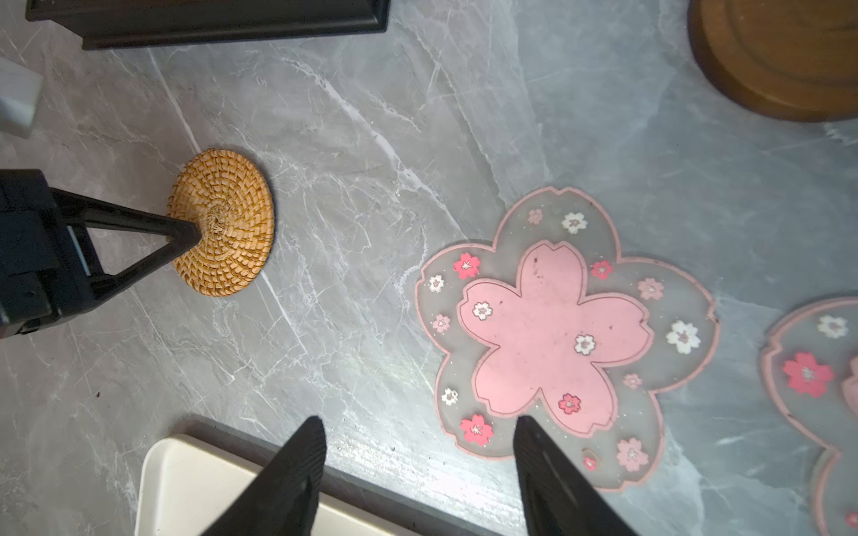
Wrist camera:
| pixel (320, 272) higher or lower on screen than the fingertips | higher |
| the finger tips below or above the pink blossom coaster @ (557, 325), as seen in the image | below |
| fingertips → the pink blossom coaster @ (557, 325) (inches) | 4.3 |
